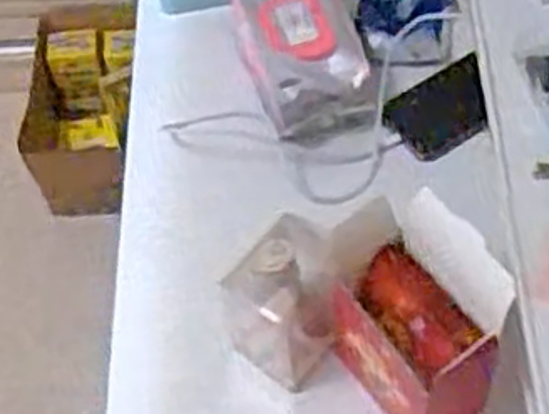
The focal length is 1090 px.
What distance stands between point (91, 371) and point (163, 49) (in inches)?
40.89

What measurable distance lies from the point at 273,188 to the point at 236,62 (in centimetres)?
15.8

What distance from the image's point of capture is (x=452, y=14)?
1212 millimetres

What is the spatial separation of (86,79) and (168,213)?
47.00 inches

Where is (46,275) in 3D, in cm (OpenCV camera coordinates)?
(-46.7, 14.0, 223.3)

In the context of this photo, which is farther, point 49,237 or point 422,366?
point 49,237

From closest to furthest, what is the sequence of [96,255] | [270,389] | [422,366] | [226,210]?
1. [422,366]
2. [270,389]
3. [226,210]
4. [96,255]

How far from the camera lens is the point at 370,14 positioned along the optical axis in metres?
1.259

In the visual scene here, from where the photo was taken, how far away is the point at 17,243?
7.453 feet

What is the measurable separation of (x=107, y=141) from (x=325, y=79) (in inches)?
47.96

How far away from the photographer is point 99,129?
7.489 ft

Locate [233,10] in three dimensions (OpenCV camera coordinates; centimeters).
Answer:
(-4.8, -22.8, 125.3)

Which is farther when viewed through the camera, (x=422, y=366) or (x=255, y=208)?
(x=255, y=208)

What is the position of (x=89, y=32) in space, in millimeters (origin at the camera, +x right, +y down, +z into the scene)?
(-391, -367, 2277)

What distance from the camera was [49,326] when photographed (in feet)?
7.192

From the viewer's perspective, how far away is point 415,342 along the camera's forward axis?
932 mm

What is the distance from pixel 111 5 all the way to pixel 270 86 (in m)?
1.181

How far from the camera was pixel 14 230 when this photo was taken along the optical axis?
89.85 inches

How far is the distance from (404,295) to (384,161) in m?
0.272

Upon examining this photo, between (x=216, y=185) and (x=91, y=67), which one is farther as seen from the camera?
(x=91, y=67)

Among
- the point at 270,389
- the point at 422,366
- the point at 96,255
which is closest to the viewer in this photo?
the point at 422,366

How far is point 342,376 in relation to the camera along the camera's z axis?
1.031m

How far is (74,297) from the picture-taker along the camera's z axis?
221.6cm
